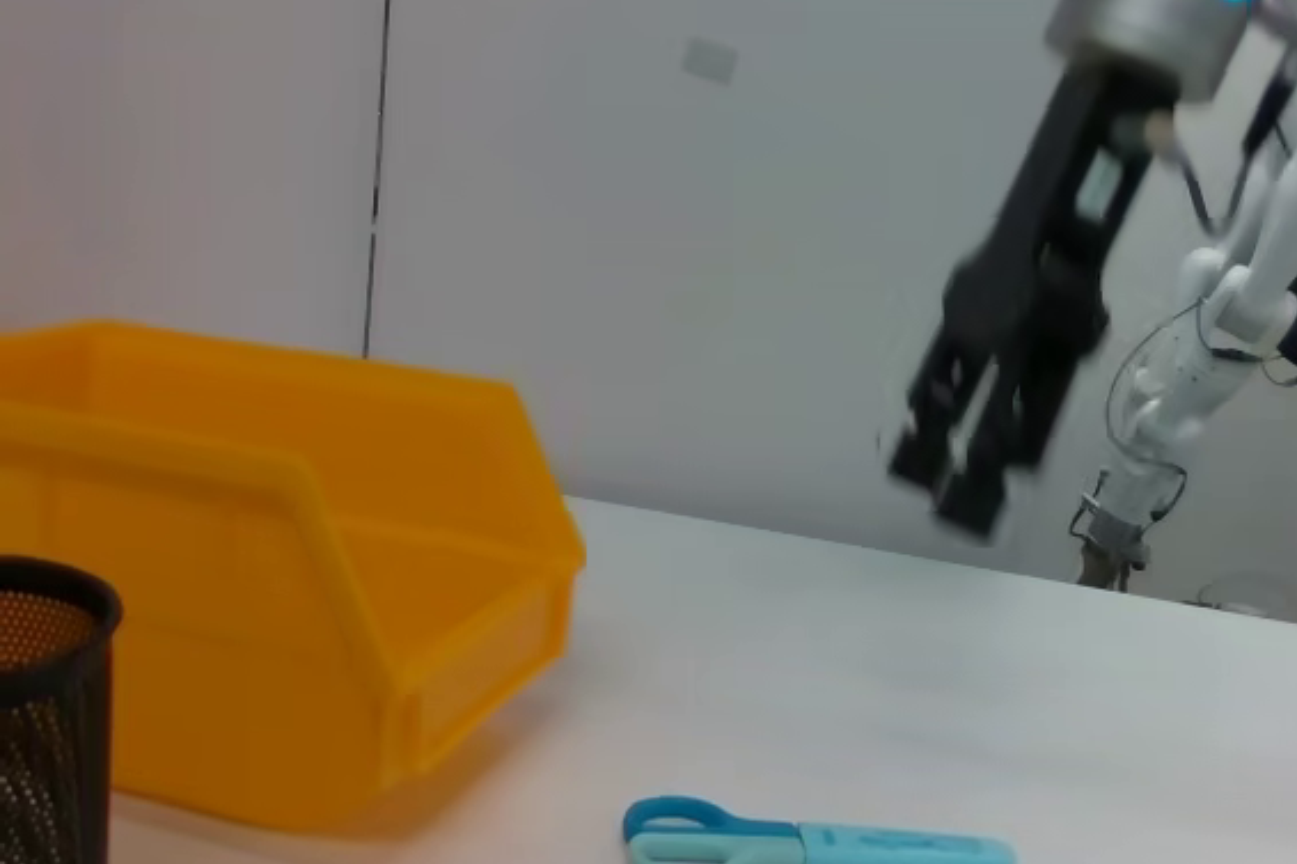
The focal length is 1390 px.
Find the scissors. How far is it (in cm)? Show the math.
Location: (803, 844)
Edge pixels: (622, 836), (984, 836)
Span in pixels = 984 - 622 = 362 px
Actual span ≈ 11.8 cm
Depth = focal length × actual span / span in pixels = 1390 × 11.8 / 362 = 45.3 cm
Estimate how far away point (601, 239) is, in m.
0.823
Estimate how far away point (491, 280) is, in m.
0.838
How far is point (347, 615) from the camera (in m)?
0.386
